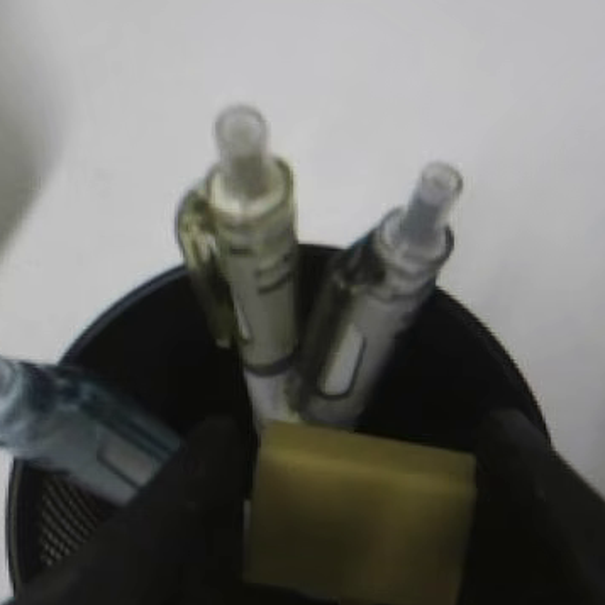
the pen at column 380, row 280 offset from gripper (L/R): 2 mm to the right.
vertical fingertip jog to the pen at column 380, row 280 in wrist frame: 34 mm up.
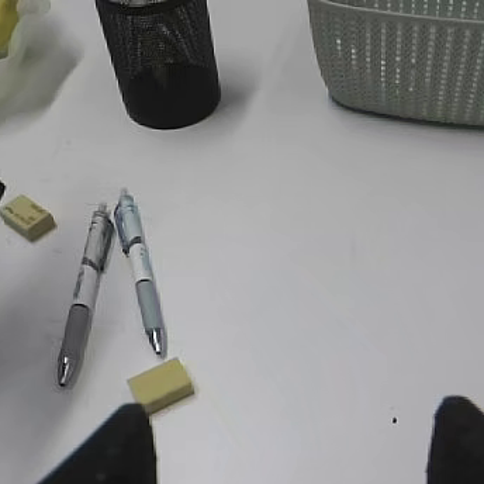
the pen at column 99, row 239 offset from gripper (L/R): 117 mm to the left.
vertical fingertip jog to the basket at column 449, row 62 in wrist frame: 35 mm up.
